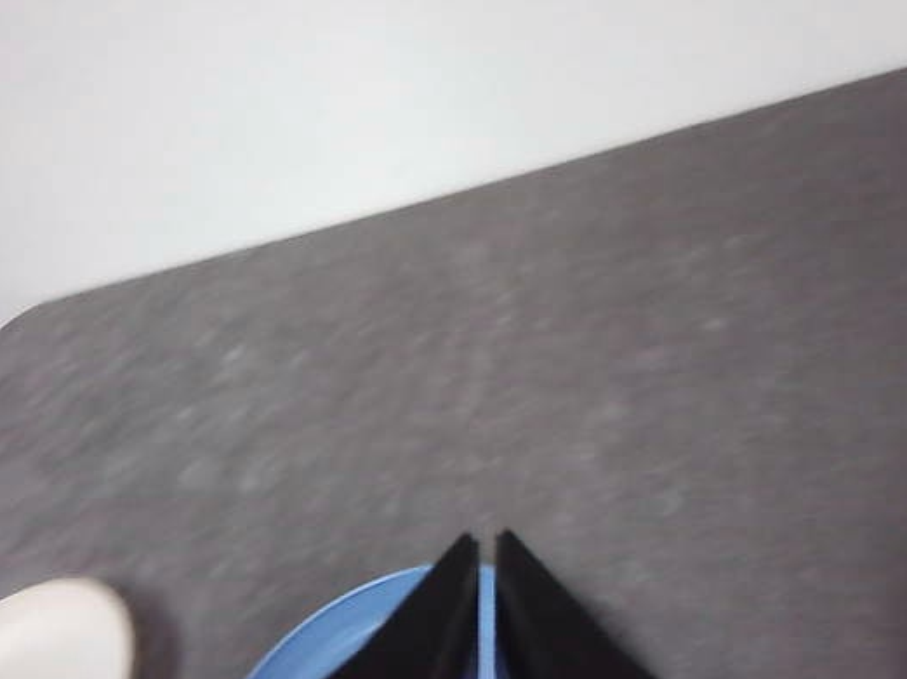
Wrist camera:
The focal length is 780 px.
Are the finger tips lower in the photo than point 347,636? no
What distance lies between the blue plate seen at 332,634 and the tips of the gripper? roughly 0.291 m
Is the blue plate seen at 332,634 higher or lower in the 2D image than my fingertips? lower
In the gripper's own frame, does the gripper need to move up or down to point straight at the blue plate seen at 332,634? down
